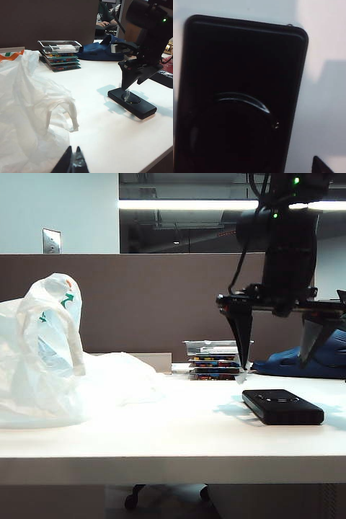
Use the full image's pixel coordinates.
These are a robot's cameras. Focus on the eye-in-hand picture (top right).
[INFO] axial distance tip to the power bank at pixel (238, 111): 4 centimeters
